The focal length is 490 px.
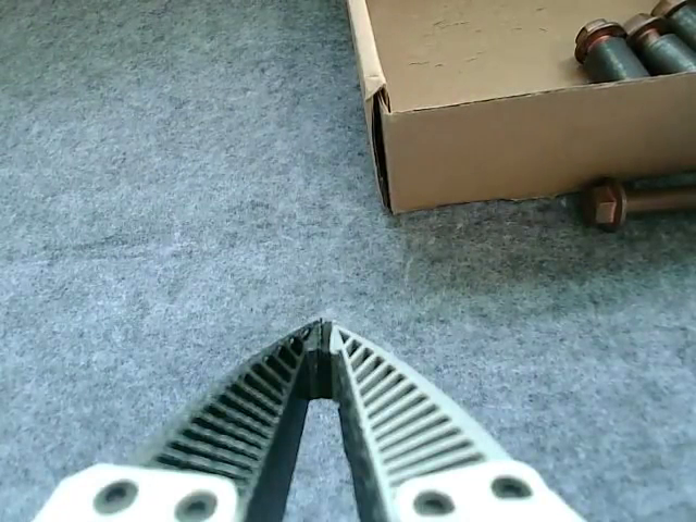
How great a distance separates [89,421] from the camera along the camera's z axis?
176 millimetres

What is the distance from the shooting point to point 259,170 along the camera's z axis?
219 mm

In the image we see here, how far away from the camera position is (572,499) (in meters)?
0.146

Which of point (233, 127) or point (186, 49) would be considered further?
point (186, 49)

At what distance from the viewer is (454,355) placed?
0.169 metres

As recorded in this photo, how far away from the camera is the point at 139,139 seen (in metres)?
0.239

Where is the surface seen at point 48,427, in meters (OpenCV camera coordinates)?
(-0.108, 0.060, 0.177)

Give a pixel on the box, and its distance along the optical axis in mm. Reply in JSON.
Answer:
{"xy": [489, 141], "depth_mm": 158}

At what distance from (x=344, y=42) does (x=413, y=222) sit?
0.375ft

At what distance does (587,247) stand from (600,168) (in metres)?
0.029

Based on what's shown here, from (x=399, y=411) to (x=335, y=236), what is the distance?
112 millimetres

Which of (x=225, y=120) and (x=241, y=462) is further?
(x=225, y=120)

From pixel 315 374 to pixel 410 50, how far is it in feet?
0.590

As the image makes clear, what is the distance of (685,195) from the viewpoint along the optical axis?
17.5 cm

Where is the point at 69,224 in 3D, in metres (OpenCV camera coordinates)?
(-0.125, -0.016, 0.220)

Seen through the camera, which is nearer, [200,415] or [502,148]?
[200,415]

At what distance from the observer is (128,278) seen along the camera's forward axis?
202 mm

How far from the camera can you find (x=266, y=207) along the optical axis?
20.9cm
